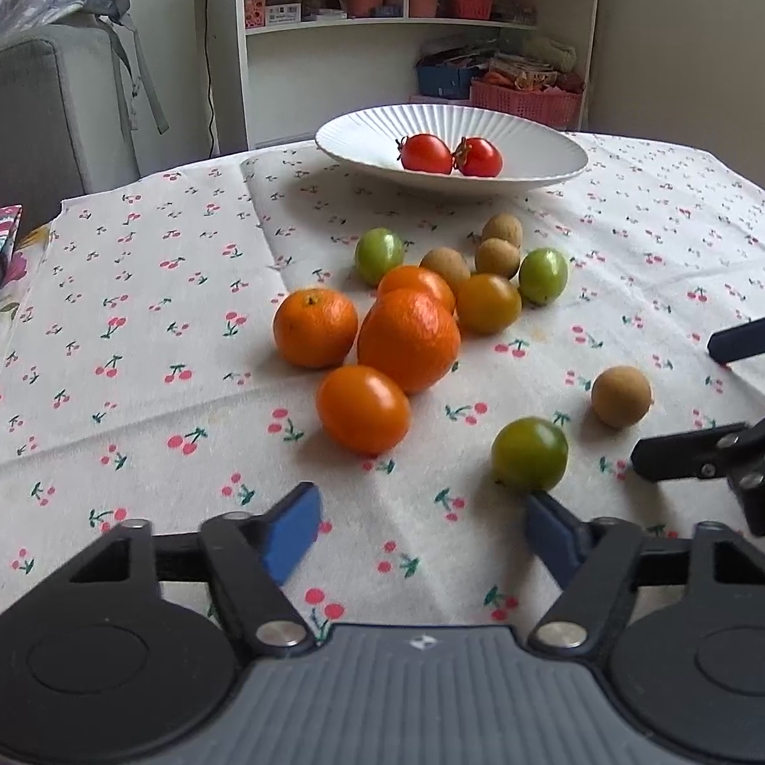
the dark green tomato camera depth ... 0.155 metres
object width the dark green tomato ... 0.027 metres
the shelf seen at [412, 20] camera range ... 0.979 metres
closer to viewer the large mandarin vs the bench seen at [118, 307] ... the large mandarin
